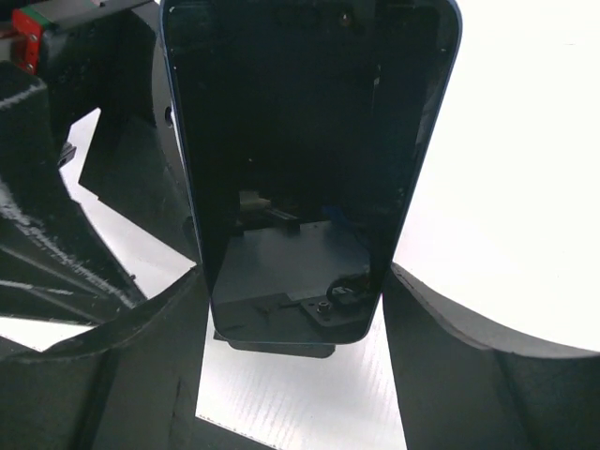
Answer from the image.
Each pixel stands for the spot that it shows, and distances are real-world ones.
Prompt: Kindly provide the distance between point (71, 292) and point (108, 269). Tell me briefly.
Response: Just about 26 millimeters.

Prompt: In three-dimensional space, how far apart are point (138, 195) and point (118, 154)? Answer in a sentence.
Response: The distance is about 23 millimeters.

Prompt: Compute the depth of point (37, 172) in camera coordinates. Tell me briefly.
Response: Close to 100 millimeters.

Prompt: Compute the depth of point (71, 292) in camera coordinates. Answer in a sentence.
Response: The camera is 145 millimeters from point (71, 292).

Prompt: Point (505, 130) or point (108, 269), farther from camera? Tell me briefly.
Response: Probably point (505, 130).

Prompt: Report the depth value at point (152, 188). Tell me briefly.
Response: Depth: 182 millimeters.

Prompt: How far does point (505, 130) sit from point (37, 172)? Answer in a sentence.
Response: The distance is about 288 millimeters.

